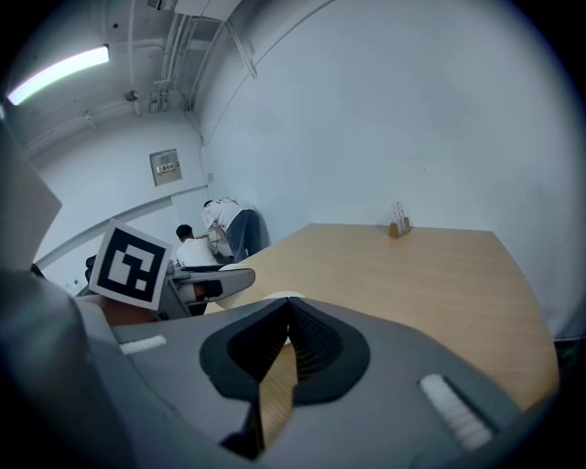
what is distance of the surface at 312,236 to the camera
Answer in a sentence. -> That's 699 mm.
Locate a small holder and estimate the distance from the camera (mm). -> 400,224, 463 mm
